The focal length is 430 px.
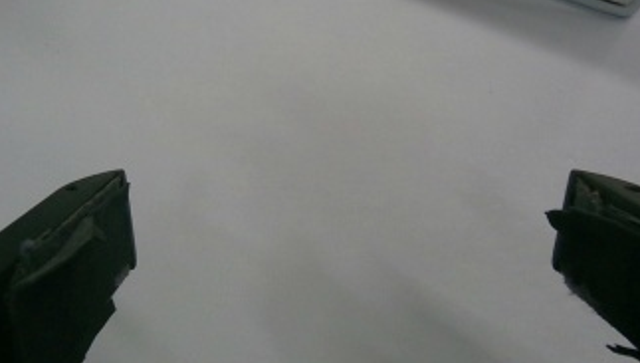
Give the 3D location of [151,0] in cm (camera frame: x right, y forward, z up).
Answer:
(-8.7, 21.3, 9.3)

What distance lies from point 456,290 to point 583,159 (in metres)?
0.07

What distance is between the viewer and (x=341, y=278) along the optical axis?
13.3 cm

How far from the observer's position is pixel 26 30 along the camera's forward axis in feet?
0.65

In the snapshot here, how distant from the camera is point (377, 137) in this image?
16.4 cm

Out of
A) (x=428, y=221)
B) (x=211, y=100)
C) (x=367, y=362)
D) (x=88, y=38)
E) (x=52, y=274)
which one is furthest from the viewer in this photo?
(x=88, y=38)

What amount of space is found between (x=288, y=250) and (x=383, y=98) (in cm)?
7.6

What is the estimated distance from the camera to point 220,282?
0.434 ft

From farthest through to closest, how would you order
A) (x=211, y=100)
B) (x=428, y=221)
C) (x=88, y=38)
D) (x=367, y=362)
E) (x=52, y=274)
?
(x=88, y=38), (x=211, y=100), (x=428, y=221), (x=367, y=362), (x=52, y=274)

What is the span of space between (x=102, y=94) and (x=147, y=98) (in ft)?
0.07

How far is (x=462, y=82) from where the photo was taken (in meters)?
0.18

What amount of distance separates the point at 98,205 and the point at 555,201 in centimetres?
14.0

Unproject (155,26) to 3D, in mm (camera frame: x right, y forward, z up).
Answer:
(-80, 201, 75)

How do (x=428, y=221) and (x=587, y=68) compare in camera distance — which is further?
(x=587, y=68)

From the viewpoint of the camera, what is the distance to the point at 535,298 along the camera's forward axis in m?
0.13

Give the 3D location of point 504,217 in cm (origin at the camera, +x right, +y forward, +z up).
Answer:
(6.1, 14.5, -1.2)

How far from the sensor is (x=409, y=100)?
0.17 metres

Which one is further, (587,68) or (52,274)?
(587,68)

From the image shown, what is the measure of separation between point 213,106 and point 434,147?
0.09 m

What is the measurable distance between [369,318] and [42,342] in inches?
3.40

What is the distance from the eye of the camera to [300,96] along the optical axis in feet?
0.58

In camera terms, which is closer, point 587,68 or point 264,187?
point 264,187

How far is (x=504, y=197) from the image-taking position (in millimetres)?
149
